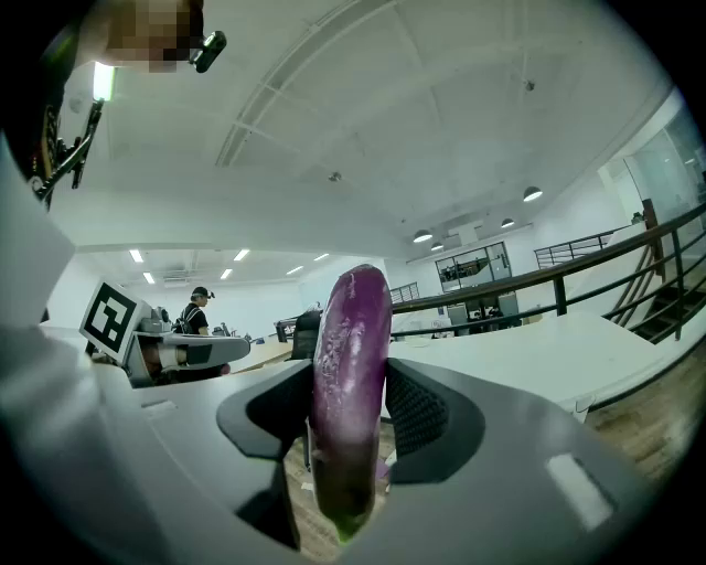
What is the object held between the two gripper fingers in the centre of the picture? A purple eggplant
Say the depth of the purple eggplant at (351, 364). About 0.08 metres
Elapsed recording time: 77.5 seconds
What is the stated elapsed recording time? The elapsed recording time is 77.5 seconds.
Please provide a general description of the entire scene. A gripper with dark, textured fingers holds a purple eggplant in a bright, white indoor space resembling an office. A white table and a dark railing are visible on the right, while a person wearing a dark cap and a backpack stands in the background on the left. A black-and-white square marker is also visible on the left.
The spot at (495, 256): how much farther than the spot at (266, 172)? About 3.76 metres
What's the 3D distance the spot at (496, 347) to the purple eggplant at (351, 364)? About 0.92 metres
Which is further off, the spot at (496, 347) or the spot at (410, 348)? The spot at (410, 348)
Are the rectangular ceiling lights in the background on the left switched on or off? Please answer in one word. On
